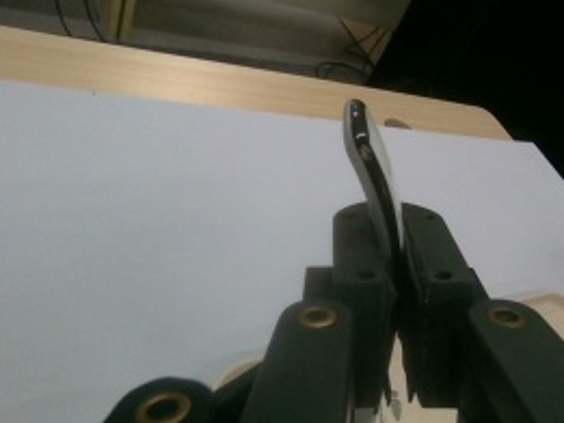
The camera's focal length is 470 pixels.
**Depth to the point at (262, 59), please.**
197.4 cm.

**Please tell me whether the point at (31, 67) or the spoon located at (377, 186) is farther from the camera.**
The farther one is the point at (31, 67).

**From the camera, how far is the point at (65, 337)?**
Around 25.8 cm.

**Note to self: check how much farther the point at (348, 57) is from the camera than the point at (284, 264).**
Approximately 188.6 cm.

**Quick sanity check: the point at (357, 63) more than 300 cm out from the camera? True or false?**
false

**The point at (431, 277) is less than 18 cm from camera, true? True or false?**
true

